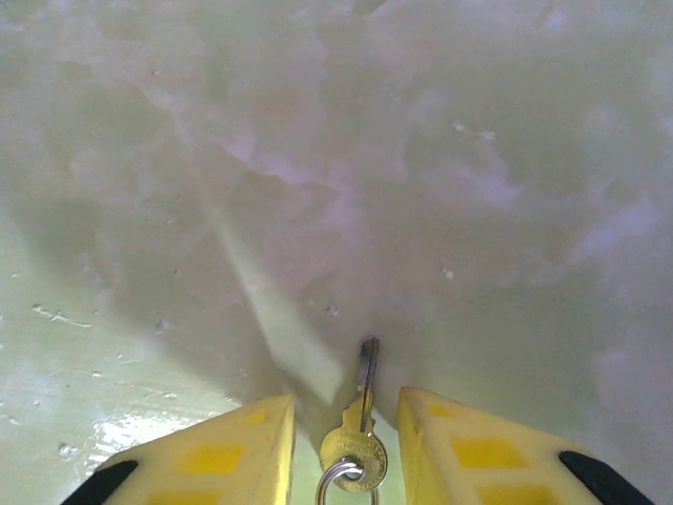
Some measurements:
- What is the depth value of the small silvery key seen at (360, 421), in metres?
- The depth is 0.093 m.
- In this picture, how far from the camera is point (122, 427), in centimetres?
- Depth: 10.0 cm.
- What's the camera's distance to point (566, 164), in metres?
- Around 0.095 m.
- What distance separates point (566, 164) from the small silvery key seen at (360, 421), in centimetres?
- Looks like 7.6 cm.
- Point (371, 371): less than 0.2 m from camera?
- yes
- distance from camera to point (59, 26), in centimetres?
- Point (59, 26) sits about 11.1 cm away.
